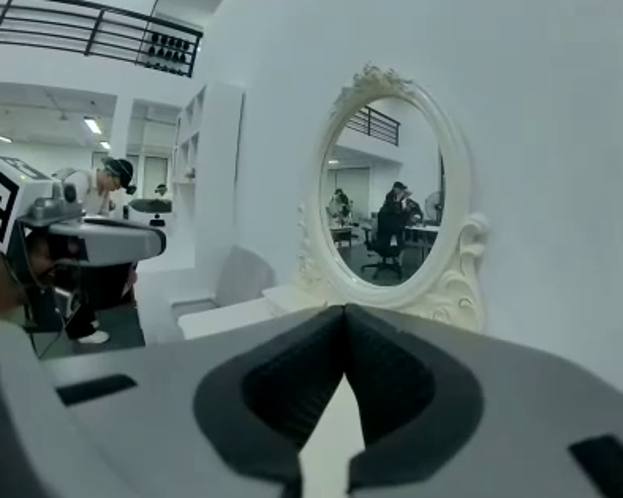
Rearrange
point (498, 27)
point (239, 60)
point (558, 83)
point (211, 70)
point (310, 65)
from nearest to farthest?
point (558, 83), point (498, 27), point (310, 65), point (239, 60), point (211, 70)

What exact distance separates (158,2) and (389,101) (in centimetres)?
535.1

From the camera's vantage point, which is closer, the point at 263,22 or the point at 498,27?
the point at 498,27

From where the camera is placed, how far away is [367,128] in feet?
2.11

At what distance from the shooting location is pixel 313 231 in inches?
32.95

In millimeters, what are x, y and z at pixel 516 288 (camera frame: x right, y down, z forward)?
(428, 109, 413)

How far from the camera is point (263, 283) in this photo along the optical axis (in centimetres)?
116.4

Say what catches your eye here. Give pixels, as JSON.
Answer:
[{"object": "ornate oval mirror", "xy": [385, 203]}]

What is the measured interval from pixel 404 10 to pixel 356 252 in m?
0.79

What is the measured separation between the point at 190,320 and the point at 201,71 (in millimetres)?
2737

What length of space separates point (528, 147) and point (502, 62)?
21.4 centimetres

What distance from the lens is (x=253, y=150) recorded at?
4.004 feet

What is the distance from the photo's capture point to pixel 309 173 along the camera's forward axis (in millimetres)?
819

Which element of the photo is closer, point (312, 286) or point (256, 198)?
point (312, 286)

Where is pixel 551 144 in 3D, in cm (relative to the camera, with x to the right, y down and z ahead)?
(47.3, -18.1, 30.2)

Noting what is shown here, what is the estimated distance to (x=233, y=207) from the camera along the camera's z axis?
1.46m

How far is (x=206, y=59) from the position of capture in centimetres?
208.0

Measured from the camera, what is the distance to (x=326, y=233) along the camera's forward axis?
82.9 cm
